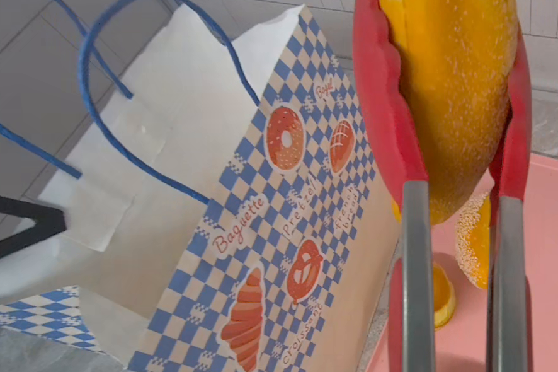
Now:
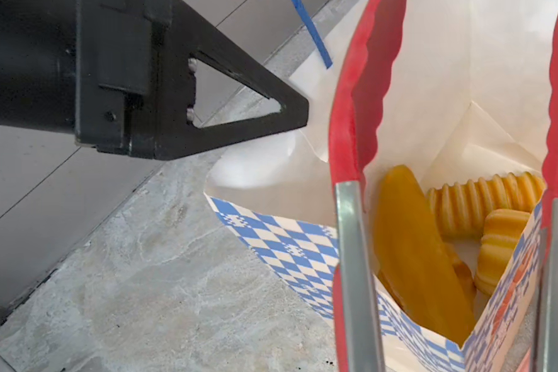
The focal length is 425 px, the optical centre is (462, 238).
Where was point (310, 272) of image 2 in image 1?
[98, 347]
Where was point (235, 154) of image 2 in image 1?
out of view
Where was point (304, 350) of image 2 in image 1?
out of view
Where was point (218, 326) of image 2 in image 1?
out of view
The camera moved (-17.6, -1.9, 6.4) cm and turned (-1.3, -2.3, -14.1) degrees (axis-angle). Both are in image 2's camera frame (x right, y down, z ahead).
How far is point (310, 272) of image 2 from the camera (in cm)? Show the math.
Match in image 1: (98, 347)
Lens distortion: small, but non-square pixels can throw off triangulation
Estimated depth ~ 27.0 cm
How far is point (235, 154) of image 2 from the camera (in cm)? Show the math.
Match in image 1: out of view, so can't triangulate
Estimated depth ~ 24.4 cm
